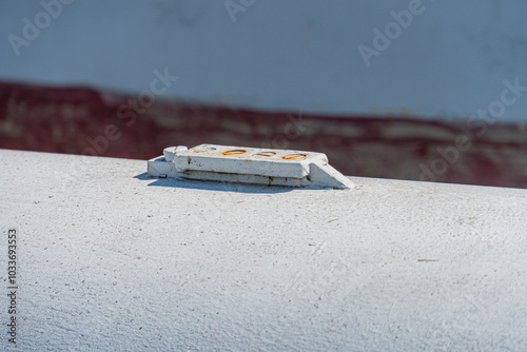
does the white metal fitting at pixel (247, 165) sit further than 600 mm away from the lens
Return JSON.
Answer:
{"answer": true}
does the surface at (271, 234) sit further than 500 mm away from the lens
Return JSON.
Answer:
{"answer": true}
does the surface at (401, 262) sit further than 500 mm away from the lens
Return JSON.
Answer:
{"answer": true}
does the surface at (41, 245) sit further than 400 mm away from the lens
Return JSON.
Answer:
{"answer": true}
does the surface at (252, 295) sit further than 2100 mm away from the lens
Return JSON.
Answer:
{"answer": false}
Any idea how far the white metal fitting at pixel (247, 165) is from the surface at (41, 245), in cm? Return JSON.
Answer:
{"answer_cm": 30.9}
